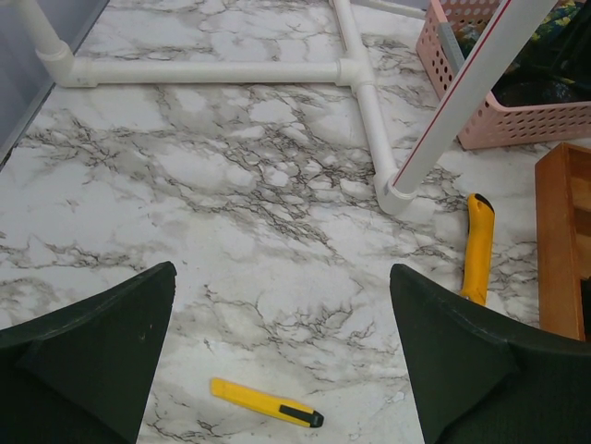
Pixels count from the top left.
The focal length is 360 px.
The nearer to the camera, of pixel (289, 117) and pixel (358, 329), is pixel (358, 329).
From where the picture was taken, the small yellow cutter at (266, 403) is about 31.2 centimetres away.
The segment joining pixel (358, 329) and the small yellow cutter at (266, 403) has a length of 11.0 centimetres.
